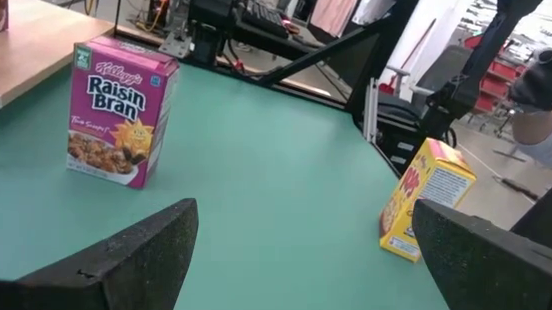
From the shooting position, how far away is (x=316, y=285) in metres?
0.289

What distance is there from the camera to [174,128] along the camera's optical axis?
0.431 meters

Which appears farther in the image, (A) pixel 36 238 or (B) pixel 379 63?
(B) pixel 379 63

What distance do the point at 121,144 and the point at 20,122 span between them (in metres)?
0.139

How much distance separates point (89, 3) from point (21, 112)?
106.2 centimetres

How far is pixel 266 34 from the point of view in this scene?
1.093 meters

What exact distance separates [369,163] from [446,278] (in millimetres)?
497

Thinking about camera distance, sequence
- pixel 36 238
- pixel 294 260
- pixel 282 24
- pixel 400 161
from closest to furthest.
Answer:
pixel 36 238 < pixel 294 260 < pixel 400 161 < pixel 282 24

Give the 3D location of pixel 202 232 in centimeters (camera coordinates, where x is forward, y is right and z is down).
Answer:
(29.5, -6.7, 7.0)

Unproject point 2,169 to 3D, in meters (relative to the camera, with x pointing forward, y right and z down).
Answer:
(0.274, -0.233, 0.012)

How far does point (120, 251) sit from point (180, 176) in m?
0.292

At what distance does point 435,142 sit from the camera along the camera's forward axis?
1.212ft

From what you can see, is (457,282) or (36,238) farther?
(36,238)

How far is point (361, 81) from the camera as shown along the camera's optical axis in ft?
2.473

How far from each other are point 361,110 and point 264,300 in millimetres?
590

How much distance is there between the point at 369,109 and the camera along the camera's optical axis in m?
0.723

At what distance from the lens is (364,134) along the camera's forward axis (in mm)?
701

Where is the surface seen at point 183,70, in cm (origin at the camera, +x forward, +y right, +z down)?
(62.6, -17.9, -16.3)

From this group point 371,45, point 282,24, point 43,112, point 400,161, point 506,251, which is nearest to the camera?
point 506,251

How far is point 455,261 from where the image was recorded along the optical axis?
8.5cm

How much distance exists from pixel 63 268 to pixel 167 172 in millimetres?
297

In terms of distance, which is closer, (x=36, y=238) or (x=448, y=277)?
(x=448, y=277)

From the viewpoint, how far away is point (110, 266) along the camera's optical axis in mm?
62
